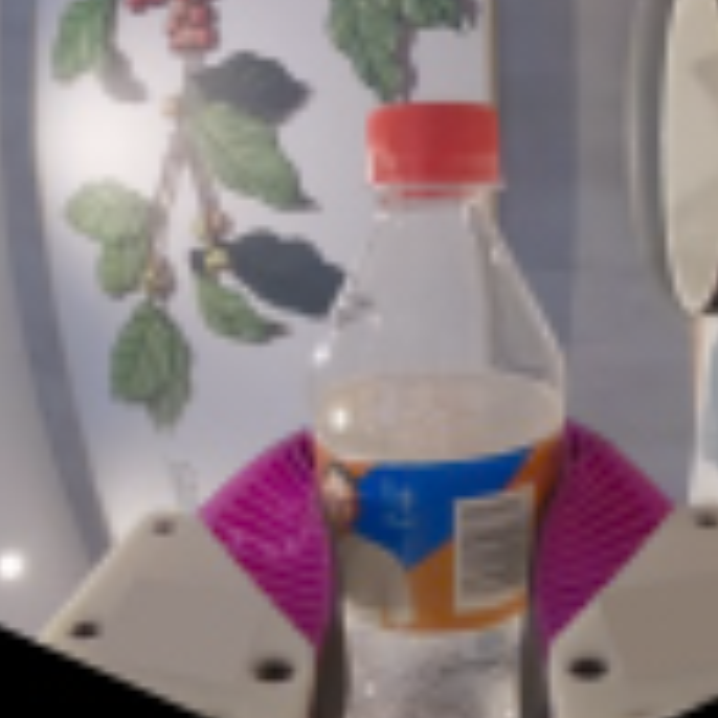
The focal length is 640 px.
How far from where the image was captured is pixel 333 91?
124.6 cm

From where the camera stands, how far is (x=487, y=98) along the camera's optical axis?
116.0cm

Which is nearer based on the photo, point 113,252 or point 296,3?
point 296,3

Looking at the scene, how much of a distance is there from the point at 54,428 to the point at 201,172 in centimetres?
106.3

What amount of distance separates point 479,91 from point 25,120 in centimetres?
127.9

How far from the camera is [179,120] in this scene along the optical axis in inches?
54.32

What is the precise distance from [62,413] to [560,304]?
1510 mm

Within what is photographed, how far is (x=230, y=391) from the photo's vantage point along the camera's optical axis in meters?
1.607

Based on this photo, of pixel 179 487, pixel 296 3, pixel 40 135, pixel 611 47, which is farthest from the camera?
pixel 179 487

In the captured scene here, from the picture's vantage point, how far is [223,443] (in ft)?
5.513

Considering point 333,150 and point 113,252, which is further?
point 113,252

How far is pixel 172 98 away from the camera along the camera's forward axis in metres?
1.366

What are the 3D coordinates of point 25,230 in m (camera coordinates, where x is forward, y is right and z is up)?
(1.689, -0.993, 0.307)

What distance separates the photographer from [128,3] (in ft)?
4.320

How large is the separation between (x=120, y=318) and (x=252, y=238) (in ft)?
1.597

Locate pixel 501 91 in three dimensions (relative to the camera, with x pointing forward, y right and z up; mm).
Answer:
(1166, 281, 523)

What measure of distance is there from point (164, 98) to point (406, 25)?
607 mm

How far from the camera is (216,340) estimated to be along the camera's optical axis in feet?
5.123

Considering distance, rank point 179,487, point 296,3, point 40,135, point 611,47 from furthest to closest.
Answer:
point 179,487
point 40,135
point 296,3
point 611,47

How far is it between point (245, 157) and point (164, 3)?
42.9 centimetres

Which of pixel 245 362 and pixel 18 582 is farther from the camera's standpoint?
pixel 18 582

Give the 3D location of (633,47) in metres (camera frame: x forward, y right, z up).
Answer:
(0.975, 0.494, 0.541)

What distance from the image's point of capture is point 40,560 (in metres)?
1.988
